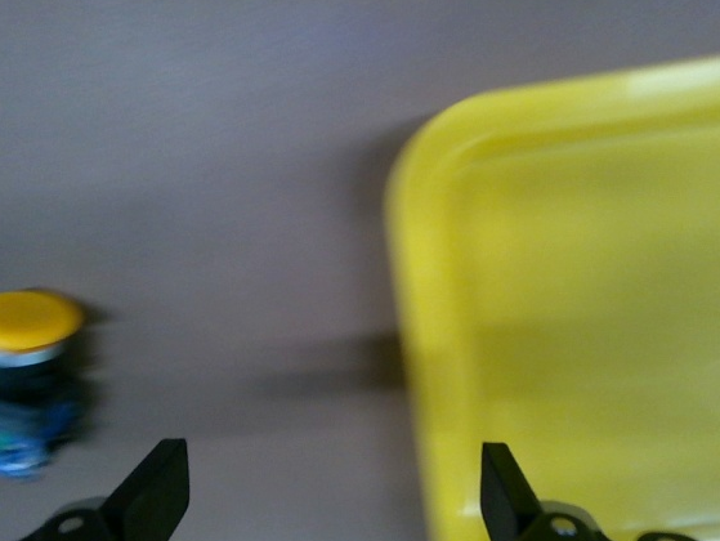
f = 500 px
foreground pick, the point at x=417, y=53 vs the point at x=151, y=300 - The point at x=417, y=53.
foreground pick, the point at x=608, y=474 vs the point at x=558, y=245 - The point at x=558, y=245.
lens-to-point at x=501, y=434 distance - 23.2 cm.
the point at x=595, y=367 camera distance - 22.0 cm.
Euclidean the point at x=3, y=244–the point at x=417, y=53 - 19.2 cm.
the point at x=3, y=244 distance from viewpoint - 21.8 cm.
